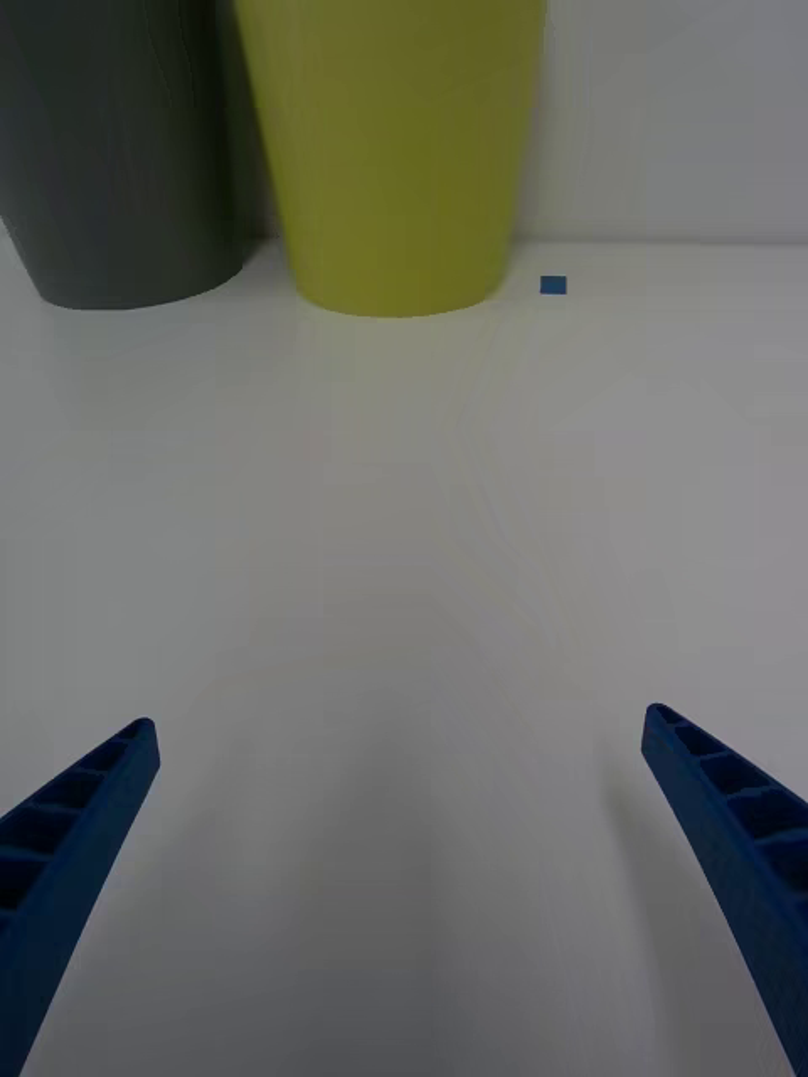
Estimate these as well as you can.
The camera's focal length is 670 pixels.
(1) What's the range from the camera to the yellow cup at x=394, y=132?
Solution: about 14.3 inches
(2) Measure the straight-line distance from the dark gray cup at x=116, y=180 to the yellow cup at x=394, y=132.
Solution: about 7.2 inches
